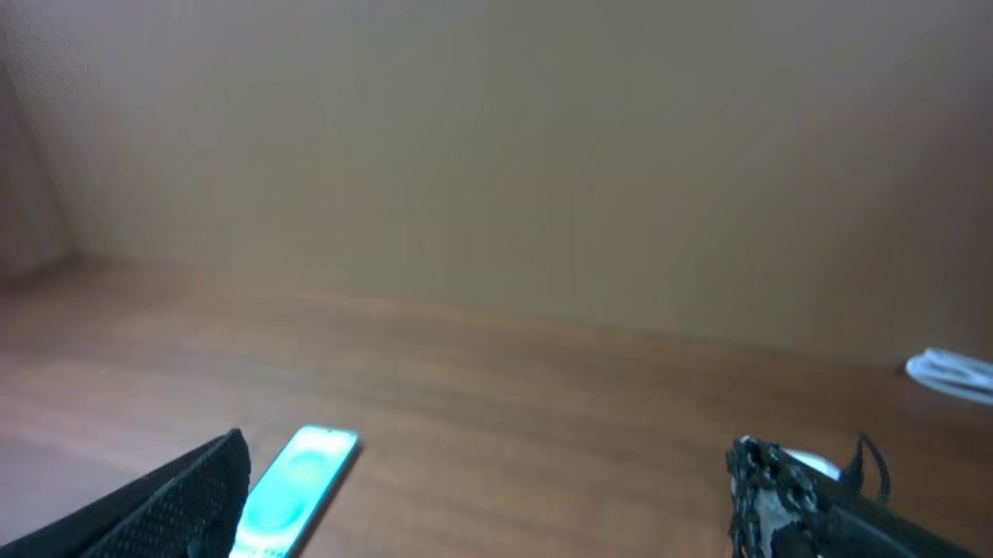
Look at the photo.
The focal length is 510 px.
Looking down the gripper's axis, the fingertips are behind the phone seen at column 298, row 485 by 26 cm.
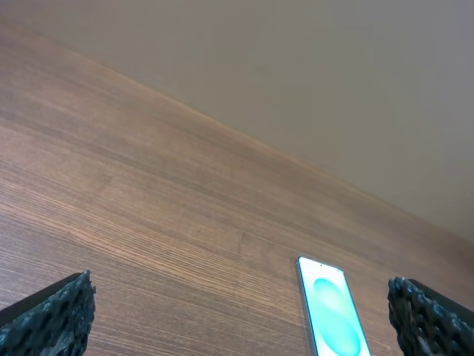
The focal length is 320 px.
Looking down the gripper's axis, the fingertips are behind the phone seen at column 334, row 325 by 16 cm.
